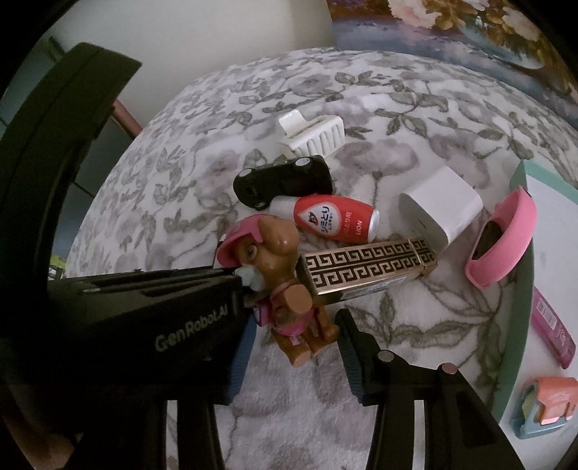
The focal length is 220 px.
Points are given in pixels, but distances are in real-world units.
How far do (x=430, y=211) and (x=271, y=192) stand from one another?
0.350ft

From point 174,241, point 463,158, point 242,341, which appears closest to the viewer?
point 242,341

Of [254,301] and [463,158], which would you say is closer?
[254,301]

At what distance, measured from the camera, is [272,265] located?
0.096 meters

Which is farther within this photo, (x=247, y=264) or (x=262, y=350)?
(x=262, y=350)

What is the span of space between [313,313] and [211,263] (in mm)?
105

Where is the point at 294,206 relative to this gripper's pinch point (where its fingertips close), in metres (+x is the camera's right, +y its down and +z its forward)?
(0.000, -0.068, 0.013)

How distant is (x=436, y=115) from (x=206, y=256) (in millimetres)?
257

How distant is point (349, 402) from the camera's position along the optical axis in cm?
10.3

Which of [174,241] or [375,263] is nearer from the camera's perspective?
[375,263]

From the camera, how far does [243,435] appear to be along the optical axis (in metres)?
0.111

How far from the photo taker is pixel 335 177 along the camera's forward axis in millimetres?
164

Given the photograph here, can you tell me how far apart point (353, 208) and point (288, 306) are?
0.071 m

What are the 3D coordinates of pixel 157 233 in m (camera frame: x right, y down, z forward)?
(-0.151, -0.023, 0.214)

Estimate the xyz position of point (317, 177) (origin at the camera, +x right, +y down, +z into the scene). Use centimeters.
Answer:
(1.6, -5.1, 14.0)

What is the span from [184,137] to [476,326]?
0.417 metres

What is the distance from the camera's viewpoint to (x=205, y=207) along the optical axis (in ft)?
0.653

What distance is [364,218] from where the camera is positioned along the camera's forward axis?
11.9cm

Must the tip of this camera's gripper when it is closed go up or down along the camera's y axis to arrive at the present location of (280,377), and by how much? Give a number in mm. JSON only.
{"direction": "down", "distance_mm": 39}

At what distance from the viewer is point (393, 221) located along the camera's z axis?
0.135 metres

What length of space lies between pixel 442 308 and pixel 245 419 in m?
0.142

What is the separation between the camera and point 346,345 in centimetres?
9.1

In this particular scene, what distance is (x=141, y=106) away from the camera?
80.8 cm

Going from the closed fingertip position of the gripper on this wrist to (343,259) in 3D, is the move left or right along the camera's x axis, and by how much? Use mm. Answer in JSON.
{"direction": "right", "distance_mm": 21}

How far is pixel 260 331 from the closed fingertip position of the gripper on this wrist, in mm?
27

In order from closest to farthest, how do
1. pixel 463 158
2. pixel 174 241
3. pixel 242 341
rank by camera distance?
pixel 242 341
pixel 463 158
pixel 174 241

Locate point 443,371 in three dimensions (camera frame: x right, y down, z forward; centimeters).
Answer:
(5.6, 4.4, 6.1)
